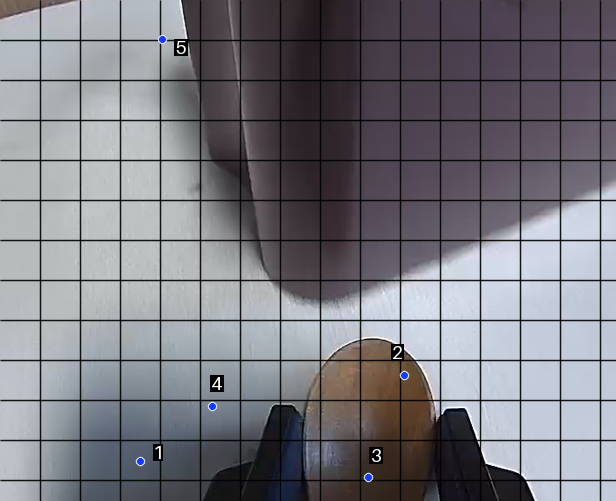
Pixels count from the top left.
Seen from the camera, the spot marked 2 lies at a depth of 12.2 centimeters.
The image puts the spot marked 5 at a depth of 22.4 centimeters.
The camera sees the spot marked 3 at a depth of 11.0 centimeters.
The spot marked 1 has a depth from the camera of 12.3 centimeters.
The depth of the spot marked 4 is 13.2 centimeters.
